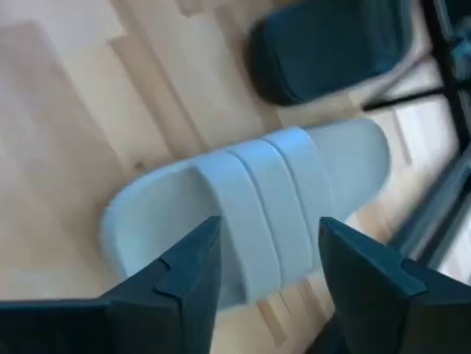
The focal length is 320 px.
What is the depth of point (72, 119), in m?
0.179
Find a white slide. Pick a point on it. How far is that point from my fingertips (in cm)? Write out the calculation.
Where the fingertips would meet: pixel (280, 230), depth ≈ 10.9 cm
White slide: pixel (297, 176), depth ≈ 21.1 cm
Ahead = object depth - fingertip depth = 21.1 - 10.9 = 10.2 cm
Right of the fingertips ≈ 2.1 cm
Down from the fingertips ≈ -1.8 cm
Straight-line distance = √(ahead² + right² + down²) = √(10.2² + 2.1² + (-1.8)²) = 10.6 cm
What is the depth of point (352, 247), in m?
0.080
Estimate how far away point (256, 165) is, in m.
0.199
